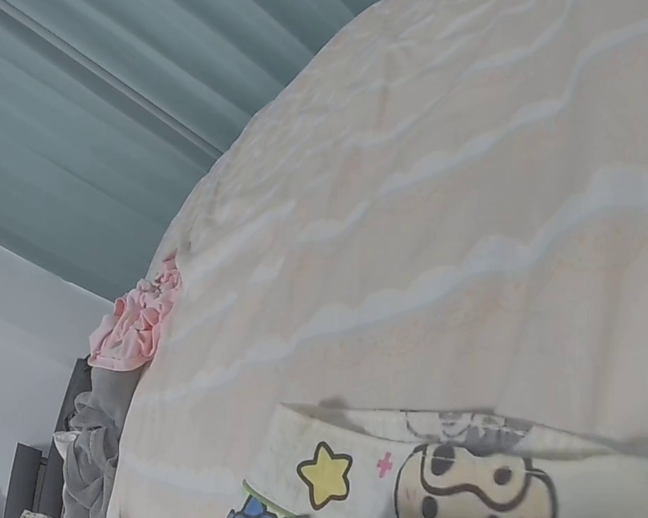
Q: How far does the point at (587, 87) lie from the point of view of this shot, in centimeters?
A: 11.9 centimeters
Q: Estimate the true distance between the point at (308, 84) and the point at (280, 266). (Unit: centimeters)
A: 56.9 centimeters
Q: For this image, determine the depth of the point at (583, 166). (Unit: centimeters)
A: 10.0 centimeters
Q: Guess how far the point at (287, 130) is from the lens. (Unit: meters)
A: 0.578 meters
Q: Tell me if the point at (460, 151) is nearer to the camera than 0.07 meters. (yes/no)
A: no
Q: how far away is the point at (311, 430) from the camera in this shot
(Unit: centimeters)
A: 12.3 centimeters
